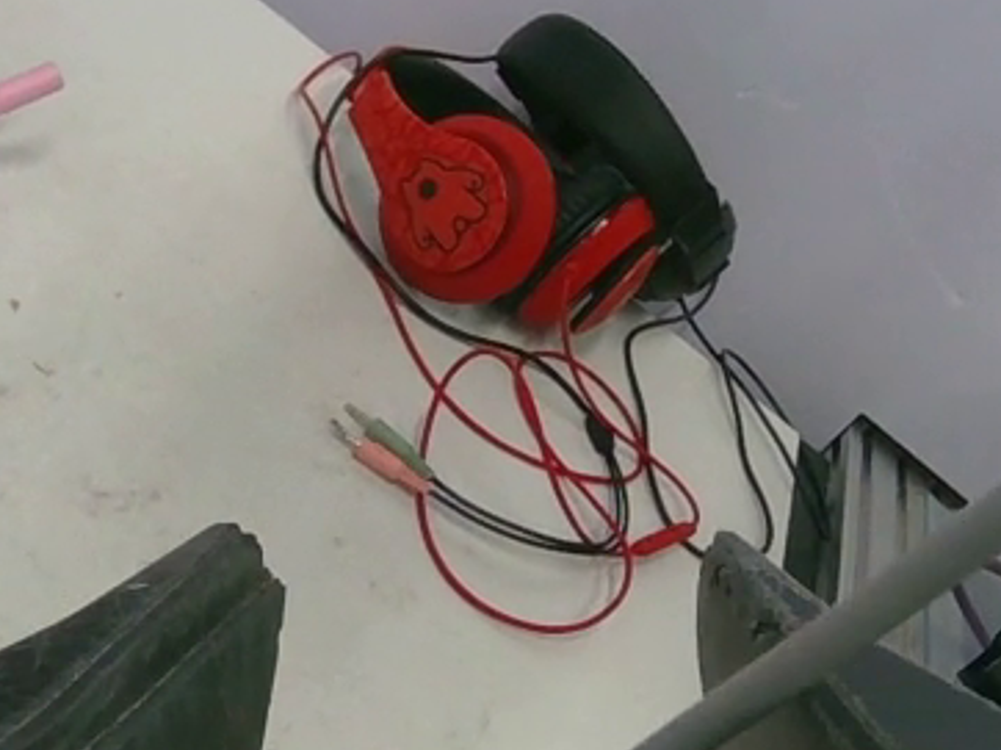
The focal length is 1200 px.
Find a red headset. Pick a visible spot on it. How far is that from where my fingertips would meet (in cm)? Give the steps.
Where the fingertips would meet: at (474, 549), depth ~ 14.9 cm
Red headset: at (551, 217), depth ~ 54.2 cm
Forward = object depth - fingertip depth = 54.2 - 14.9 = 39.3 cm
Right of the fingertips ~ 2.1 cm
Down from the fingertips ~ -10.5 cm
Straight-line distance = sqrt(forward**2 + right**2 + down**2) = sqrt(39.3**2 + 2.1**2 + (-10.5)**2) = 40.7 cm
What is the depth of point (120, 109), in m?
0.527
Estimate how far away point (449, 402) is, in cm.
52.9
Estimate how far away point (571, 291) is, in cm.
56.4
